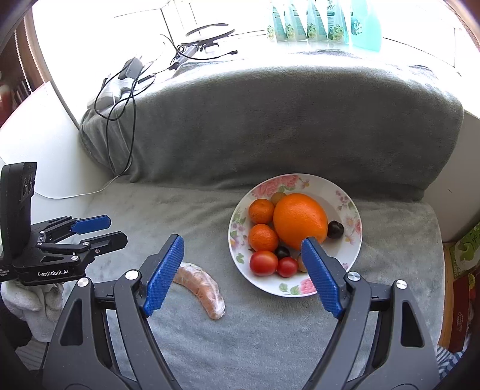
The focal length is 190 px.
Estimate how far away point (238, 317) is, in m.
0.193
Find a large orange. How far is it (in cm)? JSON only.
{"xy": [299, 218], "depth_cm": 19.9}
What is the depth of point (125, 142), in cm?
34.7
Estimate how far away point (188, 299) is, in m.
0.221
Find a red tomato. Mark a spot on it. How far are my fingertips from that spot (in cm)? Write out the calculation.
Where the fingertips would meet: at (242, 240), depth ~ 12.9 cm
Red tomato: at (264, 263), depth ~ 19.4 cm
Ahead = object depth - fingertip depth = 19.4 - 12.9 = 6.5 cm
Right of the fingertips ~ 2.5 cm
Down from the fingertips ~ 4.6 cm
Distance = sqrt(ahead**2 + right**2 + down**2) = sqrt(6.5**2 + 2.5**2 + 4.6**2) = 8.3 cm
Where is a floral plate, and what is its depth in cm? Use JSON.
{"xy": [339, 207], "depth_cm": 23.4}
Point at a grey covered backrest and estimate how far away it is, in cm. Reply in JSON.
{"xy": [360, 124], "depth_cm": 18.5}
